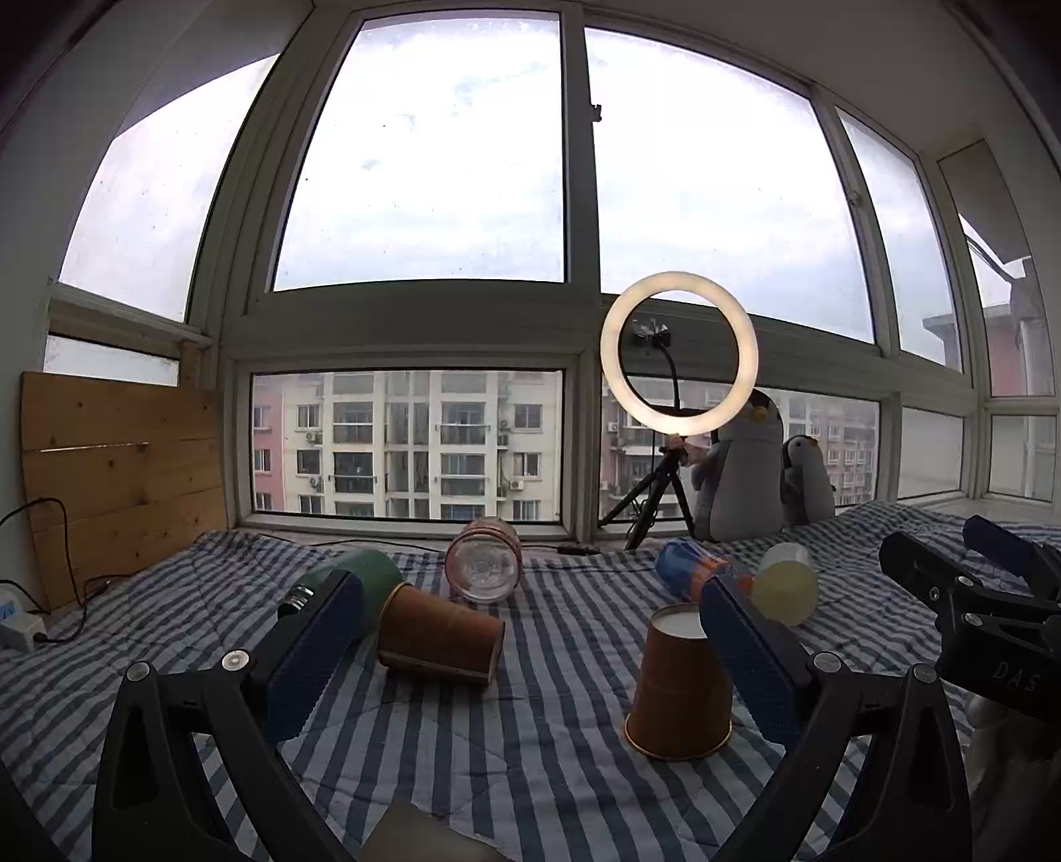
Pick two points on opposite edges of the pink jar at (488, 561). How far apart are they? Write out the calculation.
Physical size ≈ 8.4 cm
Edge pixels: (444, 561), (522, 561)
Size in the image = 522 − 444 = 78 px
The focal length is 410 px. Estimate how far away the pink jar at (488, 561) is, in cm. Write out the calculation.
Distance = focal length × physical size ÷ size in the image = 410 × 8.4 ÷ 78 = 44.2 cm
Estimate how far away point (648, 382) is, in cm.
70.2
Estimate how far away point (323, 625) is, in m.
0.081
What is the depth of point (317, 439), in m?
0.710
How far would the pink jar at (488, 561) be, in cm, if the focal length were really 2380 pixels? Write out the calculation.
Distance = focal length × physical size ÷ size in the image = 2380 × 8.4 ÷ 78 = 256.3 cm
